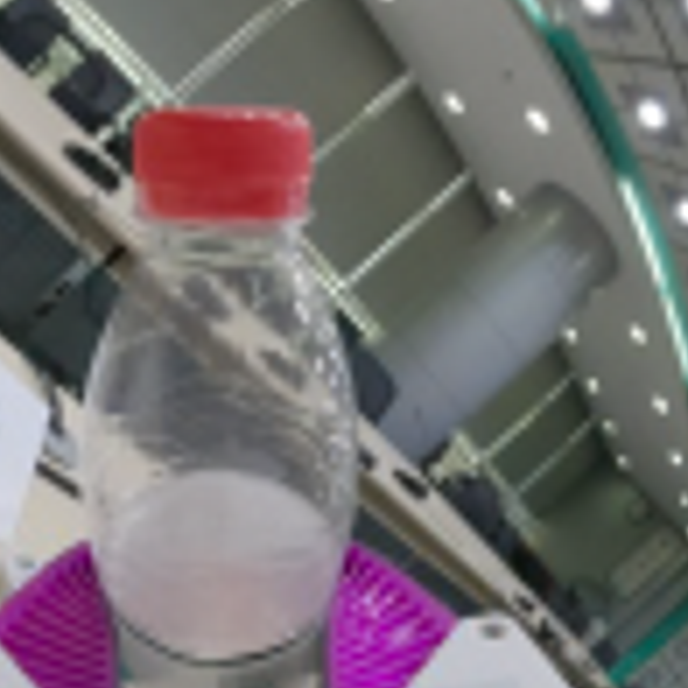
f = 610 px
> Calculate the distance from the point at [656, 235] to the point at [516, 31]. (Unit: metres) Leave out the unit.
1.64
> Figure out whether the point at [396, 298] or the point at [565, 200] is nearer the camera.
point at [565, 200]
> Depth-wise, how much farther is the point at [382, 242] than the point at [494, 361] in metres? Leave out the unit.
1.74
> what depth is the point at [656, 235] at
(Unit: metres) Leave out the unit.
3.78
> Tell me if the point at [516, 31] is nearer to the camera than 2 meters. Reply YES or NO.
NO
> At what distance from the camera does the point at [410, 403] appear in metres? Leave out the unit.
4.43
